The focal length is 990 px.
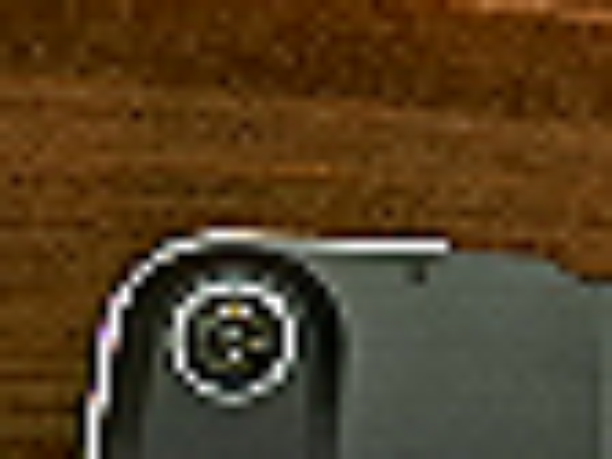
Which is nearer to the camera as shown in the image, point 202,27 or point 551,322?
point 551,322

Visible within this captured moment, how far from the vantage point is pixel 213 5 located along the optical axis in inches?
31.71

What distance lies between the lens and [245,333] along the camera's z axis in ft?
1.484

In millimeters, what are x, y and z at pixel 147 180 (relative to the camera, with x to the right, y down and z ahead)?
(-108, -35, 758)

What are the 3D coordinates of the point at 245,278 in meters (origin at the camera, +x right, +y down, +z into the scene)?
(-0.025, 0.022, 0.462)

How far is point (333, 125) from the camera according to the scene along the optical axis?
78.3cm

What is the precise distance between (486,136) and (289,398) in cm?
40.2

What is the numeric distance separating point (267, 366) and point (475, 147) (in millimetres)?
391

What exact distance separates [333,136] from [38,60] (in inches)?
8.42

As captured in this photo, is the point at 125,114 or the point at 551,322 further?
the point at 125,114

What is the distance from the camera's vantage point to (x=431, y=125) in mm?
791

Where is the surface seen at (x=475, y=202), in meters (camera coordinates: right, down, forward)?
(0.132, -0.022, 0.773)

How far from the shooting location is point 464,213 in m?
0.770

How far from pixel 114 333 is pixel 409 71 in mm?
417

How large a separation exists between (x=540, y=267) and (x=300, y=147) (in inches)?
12.73

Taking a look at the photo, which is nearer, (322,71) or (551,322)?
(551,322)

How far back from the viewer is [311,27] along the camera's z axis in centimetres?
80.8

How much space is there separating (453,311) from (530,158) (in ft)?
1.138

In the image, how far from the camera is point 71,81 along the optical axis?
2.552 ft

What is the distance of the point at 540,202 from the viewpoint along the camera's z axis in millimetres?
777

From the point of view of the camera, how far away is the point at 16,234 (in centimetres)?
73.9
